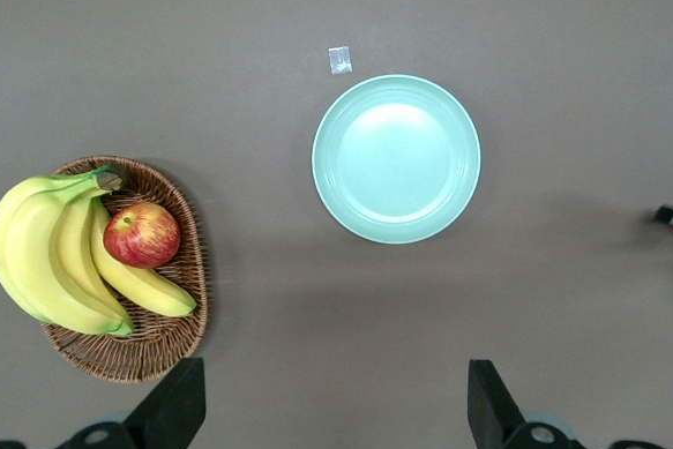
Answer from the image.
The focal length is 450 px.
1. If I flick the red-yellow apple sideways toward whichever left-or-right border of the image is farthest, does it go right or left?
right
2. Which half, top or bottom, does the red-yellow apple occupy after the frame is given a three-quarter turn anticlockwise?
top
